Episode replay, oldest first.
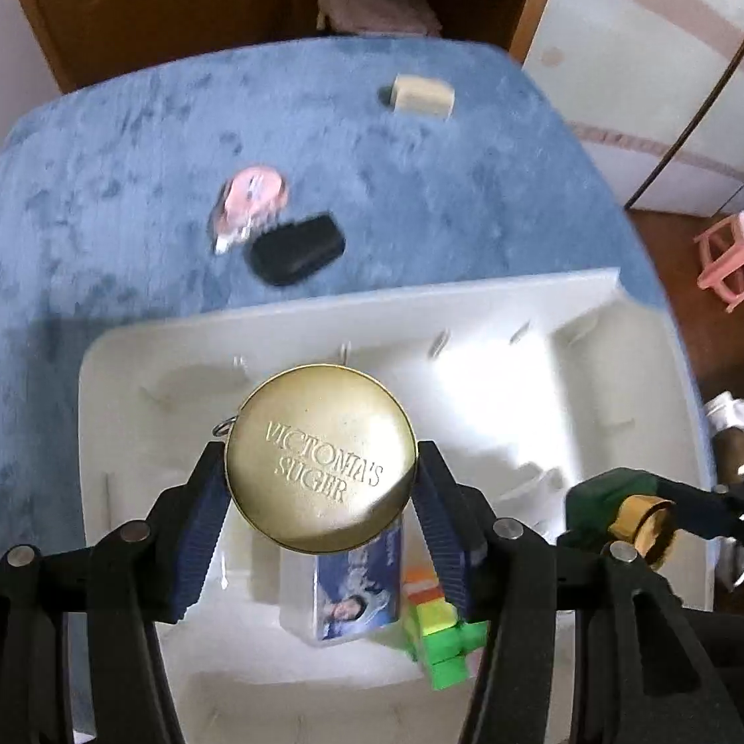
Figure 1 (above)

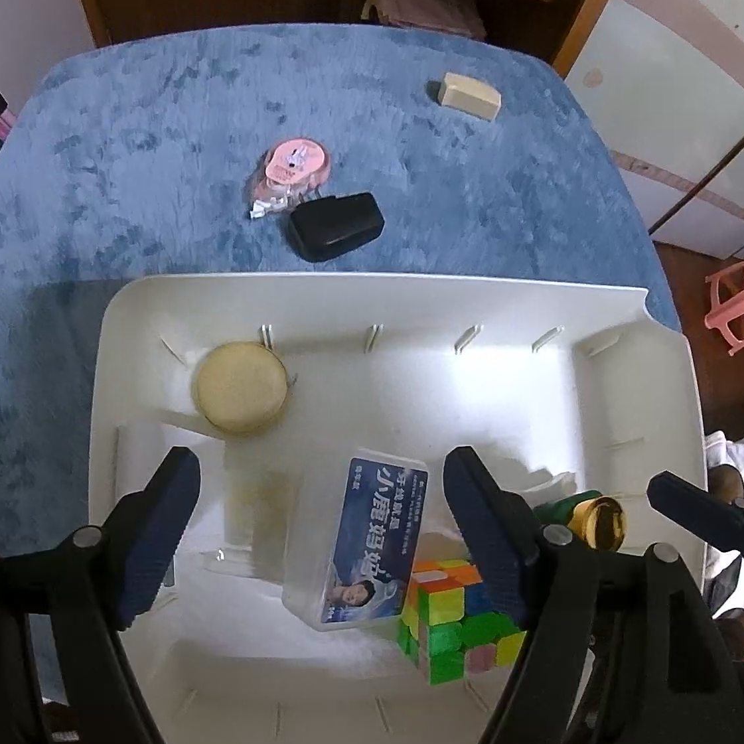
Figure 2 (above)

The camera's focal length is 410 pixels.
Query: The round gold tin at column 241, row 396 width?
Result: Maybe 0.054 m.
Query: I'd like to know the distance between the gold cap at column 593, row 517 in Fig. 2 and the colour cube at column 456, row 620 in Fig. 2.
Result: About 0.076 m, straight-line.
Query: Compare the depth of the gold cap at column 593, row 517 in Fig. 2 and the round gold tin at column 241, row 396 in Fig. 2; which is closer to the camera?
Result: The gold cap, by the look of it.
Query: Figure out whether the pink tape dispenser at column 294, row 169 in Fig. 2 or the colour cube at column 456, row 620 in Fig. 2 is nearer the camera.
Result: The colour cube, it seems.
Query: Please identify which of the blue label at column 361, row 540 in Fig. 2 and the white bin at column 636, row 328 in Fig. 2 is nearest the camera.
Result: Going with the blue label.
